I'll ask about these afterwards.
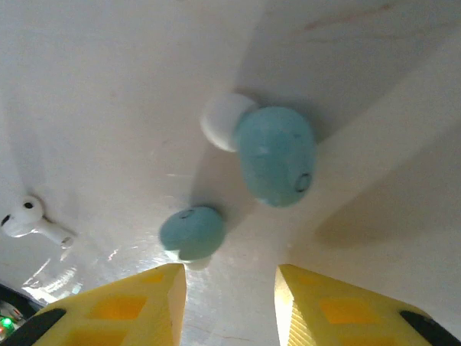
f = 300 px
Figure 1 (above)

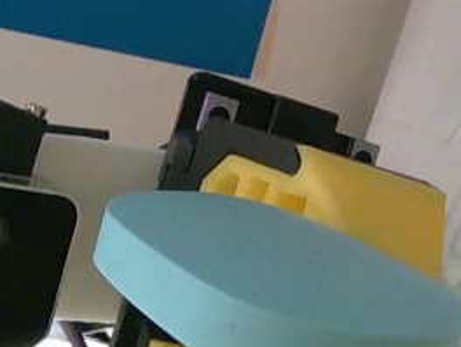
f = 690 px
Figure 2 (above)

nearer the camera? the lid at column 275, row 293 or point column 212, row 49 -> lid at column 275, row 293
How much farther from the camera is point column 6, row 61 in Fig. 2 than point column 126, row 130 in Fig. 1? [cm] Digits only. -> 61.9
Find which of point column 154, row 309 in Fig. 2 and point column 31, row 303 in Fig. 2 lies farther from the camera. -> point column 31, row 303 in Fig. 2
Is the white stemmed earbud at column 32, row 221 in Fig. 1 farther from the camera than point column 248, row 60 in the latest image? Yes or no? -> No
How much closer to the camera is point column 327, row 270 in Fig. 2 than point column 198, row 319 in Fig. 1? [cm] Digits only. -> 5.9
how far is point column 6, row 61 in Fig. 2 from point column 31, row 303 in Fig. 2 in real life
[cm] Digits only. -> 57.7
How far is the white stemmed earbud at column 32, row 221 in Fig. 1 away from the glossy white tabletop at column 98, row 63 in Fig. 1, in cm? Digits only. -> 9.8
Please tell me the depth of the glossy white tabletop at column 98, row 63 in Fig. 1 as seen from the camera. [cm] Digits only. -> 7.6
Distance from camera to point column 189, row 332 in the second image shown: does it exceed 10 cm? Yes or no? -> No
